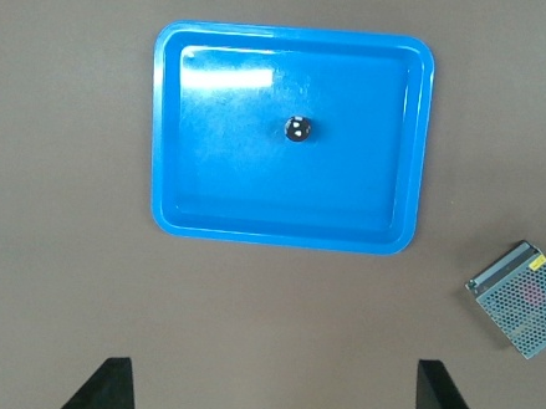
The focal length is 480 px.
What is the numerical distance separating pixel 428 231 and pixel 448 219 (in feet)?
0.098

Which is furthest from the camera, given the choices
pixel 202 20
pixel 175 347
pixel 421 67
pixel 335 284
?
pixel 175 347

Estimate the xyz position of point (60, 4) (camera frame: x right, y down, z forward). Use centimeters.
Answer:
(-26.5, -25.0, 61.6)

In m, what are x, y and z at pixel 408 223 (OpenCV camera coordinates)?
(0.168, 0.023, 0.588)

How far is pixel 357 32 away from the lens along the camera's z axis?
55.4cm

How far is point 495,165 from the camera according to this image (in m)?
0.590

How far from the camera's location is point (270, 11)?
0.589 metres

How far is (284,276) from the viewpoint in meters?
0.648

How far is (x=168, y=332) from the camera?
683 mm

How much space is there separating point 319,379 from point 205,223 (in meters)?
0.271

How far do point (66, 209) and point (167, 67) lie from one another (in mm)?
239

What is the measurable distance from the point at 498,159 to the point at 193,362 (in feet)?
1.620

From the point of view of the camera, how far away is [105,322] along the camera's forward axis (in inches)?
27.20

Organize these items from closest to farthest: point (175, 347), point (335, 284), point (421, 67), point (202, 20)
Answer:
point (421, 67) → point (202, 20) → point (335, 284) → point (175, 347)

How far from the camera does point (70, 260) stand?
67.9 centimetres

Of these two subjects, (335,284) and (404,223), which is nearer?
(404,223)

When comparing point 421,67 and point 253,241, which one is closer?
point 421,67

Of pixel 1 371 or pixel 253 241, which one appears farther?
pixel 1 371

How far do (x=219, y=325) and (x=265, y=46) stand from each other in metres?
0.374

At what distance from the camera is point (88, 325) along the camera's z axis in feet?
2.279

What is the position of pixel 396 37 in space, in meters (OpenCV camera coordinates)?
(0.143, -0.193, 0.549)

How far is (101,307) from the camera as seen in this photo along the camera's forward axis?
2.254 ft

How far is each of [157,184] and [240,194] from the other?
0.348 ft
